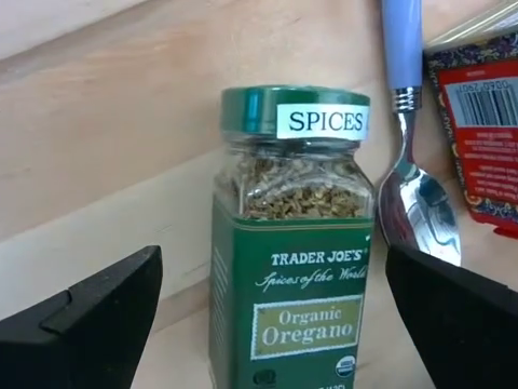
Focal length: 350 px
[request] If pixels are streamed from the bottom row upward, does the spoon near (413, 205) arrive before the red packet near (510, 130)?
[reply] yes
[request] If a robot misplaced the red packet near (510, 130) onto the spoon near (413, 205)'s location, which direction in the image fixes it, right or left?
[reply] right
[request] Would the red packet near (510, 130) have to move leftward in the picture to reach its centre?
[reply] yes
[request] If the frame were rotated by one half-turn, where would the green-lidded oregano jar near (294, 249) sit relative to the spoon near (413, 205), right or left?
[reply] right
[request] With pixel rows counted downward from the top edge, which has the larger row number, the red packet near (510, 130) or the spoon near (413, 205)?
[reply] the spoon
